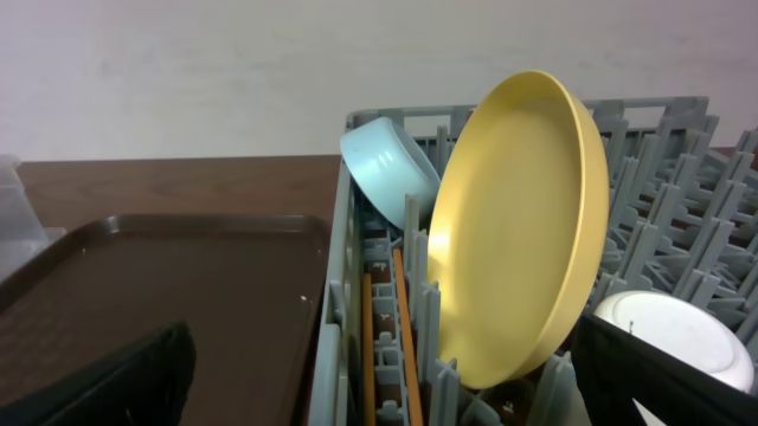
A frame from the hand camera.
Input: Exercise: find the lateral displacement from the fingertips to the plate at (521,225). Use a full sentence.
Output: The lateral offset of the plate at (521,225) from the gripper fingertips is 0.094m to the right.
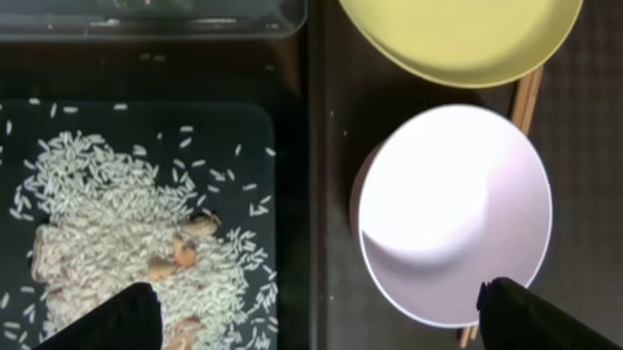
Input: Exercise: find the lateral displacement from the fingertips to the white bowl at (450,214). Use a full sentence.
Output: The lateral offset of the white bowl at (450,214) from the gripper fingertips is 0.087m to the right.
